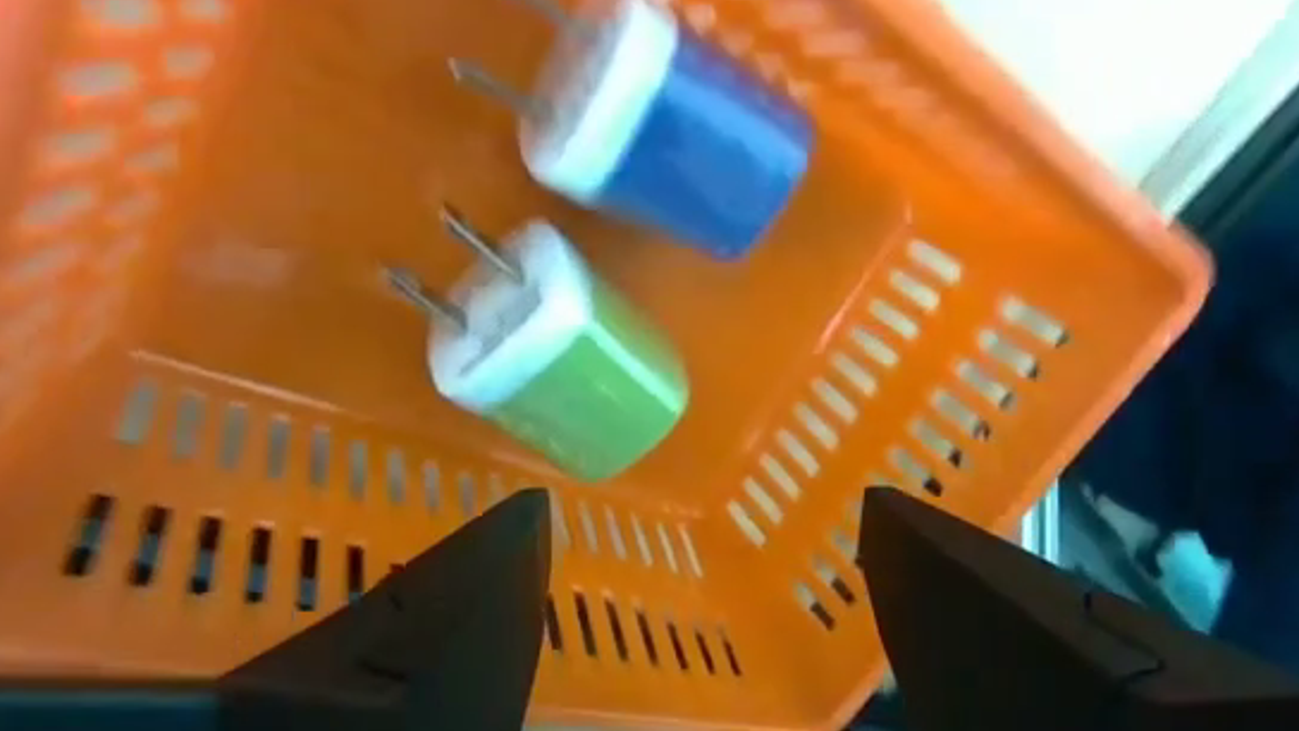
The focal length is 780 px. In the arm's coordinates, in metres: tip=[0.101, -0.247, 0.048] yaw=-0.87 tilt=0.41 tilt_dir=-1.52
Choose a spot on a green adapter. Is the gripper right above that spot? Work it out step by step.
Green adapter: at (564, 373)
Spot straight below the gripper: (645, 402)
Gap right in the image ≈ -0.014 m
Gap up in the image ≈ 0.009 m
Image right, in the arm's axes = (cos(yaw), sin(yaw)) = (cos(-0.87), sin(-0.87)) = (0.645, -0.764)
Image up, in the arm's axes = (-sin(yaw), cos(yaw)) = (0.764, 0.645)
Move = gap right * image right + gap up * image up = -0.014 * (0.645, -0.764) + 0.009 * (0.764, 0.645) = (-0.002, 0.017) m
Target = tip + move = (0.101, -0.247) + (-0.002, 0.017) = (0.099, -0.230) m
Length of the move = sqrt((-0.002)^2 + 0.017^2) = 0.017 m
Lined up (within 0.02 m)? 0.017 < 0.02, so yes
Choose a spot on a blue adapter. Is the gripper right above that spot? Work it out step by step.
Blue adapter: at (672, 120)
Spot straight below the gripper: (645, 402)
Gap right in the image ≈ 0.002 m
Gap up in the image ≈ 0.048 m
Image right, in the arm's axes = (cos(yaw), sin(yaw)) = (cos(-0.87), sin(-0.87)) = (0.645, -0.764)
Image up, in the arm's axes = (-sin(yaw), cos(yaw)) = (0.764, 0.645)
Move = gap right * image right + gap up * image up = 0.002 * (0.645, -0.764) + 0.048 * (0.764, 0.645) = (0.038, 0.029) m
Target = tip + move = (0.101, -0.247) + (0.038, 0.029) = (0.139, -0.218) m
Length of the move = sqrt(0.038^2 + 0.029^2) = 0.048 m
Lined up (within 0.02 m)? 0.048 >= 0.02, so no
